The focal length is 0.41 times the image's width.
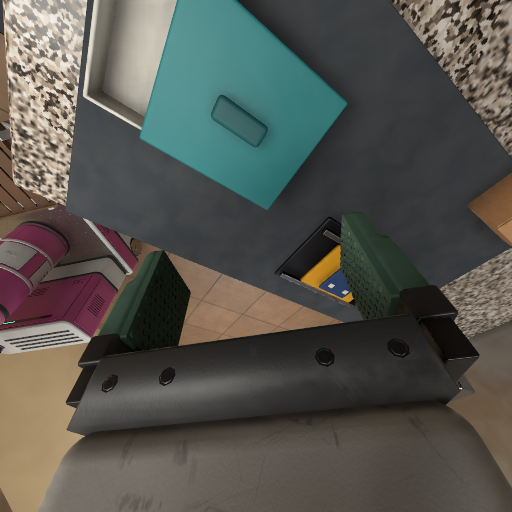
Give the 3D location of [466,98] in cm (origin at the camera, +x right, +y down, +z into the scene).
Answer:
(24.4, -18.3, 26.5)

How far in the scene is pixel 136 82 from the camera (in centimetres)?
24.0

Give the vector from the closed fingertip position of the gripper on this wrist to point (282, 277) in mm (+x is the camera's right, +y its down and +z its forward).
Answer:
(49, 39, 294)

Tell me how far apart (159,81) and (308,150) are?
0.16m

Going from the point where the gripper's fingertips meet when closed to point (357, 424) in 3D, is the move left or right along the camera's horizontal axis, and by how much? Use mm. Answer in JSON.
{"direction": "right", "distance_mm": 21}

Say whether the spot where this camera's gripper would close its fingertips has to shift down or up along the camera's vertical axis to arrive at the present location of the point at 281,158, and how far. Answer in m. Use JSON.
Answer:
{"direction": "up", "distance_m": 0.111}

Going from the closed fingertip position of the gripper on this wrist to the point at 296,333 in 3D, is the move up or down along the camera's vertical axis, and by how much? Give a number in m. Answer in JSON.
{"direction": "down", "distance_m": 0.021}

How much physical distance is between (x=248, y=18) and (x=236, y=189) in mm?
147

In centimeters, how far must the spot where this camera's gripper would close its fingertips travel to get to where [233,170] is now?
17.0

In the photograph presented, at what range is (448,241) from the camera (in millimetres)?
400

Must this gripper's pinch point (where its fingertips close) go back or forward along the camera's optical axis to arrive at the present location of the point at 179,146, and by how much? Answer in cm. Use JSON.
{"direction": "forward", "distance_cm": 11.5}

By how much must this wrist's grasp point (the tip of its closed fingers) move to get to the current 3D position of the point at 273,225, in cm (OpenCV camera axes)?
(2.8, -5.1, 23.6)

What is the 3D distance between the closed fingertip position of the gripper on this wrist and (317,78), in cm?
19.2

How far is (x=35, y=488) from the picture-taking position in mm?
1481

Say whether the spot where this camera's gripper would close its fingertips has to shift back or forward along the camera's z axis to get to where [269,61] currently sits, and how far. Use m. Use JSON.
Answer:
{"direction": "forward", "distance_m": 0.070}

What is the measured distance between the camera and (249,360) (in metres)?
0.06

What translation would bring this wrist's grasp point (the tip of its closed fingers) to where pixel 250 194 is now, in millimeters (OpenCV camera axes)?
(-7, -78, 154)

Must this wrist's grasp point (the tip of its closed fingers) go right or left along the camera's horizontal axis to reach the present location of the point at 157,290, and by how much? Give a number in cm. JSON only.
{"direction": "left", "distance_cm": 4.8}

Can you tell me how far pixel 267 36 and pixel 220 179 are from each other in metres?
0.13

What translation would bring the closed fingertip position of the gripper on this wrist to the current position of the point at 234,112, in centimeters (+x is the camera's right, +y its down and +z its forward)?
(-2.1, -13.9, 8.7)
